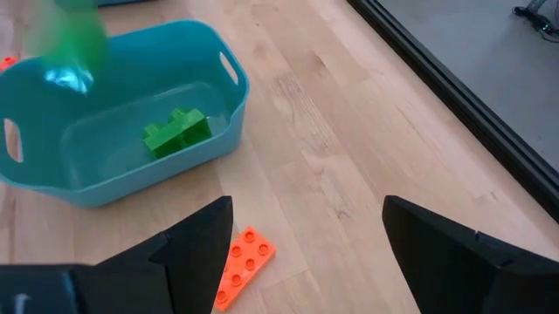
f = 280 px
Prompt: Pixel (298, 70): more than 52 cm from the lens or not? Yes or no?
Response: no

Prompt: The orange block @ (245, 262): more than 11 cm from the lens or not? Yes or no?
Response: yes

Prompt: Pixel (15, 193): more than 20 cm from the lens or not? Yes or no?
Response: yes

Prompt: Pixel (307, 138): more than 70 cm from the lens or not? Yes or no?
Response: no

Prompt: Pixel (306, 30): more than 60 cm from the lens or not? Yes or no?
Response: no

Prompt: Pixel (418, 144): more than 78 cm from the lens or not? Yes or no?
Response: no

